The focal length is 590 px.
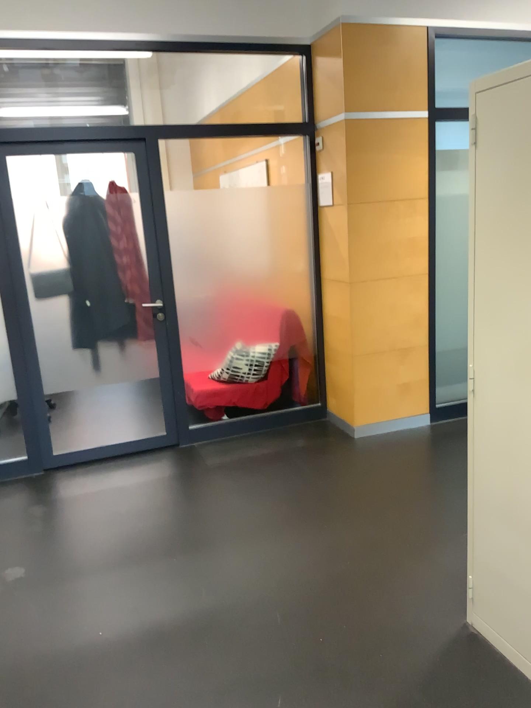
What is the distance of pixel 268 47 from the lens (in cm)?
393

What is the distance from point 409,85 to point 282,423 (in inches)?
96.7

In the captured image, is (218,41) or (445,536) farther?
(218,41)

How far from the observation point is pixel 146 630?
2.29m

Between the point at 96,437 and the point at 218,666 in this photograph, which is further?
the point at 96,437

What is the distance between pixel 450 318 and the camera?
14.2 ft

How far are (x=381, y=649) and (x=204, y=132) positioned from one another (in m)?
3.12

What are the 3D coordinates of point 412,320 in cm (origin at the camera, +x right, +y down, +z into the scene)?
(102, -18, 409)

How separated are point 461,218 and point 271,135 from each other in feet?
4.77

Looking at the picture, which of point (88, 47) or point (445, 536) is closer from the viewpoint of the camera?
point (445, 536)

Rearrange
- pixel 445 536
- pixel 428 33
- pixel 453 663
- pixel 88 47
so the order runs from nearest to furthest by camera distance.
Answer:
pixel 453 663 < pixel 445 536 < pixel 88 47 < pixel 428 33

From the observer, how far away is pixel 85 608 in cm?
244

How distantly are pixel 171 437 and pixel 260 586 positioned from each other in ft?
5.90

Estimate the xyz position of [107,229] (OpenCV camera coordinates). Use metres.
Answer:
(-1.01, -0.76, 3.83)

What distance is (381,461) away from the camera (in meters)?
3.69

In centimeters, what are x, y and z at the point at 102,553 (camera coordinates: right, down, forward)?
(-78, 100, 285)

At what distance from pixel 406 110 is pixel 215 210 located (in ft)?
4.54

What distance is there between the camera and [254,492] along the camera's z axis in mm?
3381

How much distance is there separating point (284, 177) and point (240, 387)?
163 cm

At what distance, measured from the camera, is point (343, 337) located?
13.0 ft

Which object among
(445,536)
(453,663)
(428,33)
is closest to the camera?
(453,663)

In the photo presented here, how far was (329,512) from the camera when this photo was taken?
10.2ft

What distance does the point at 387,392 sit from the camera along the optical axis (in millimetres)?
4141
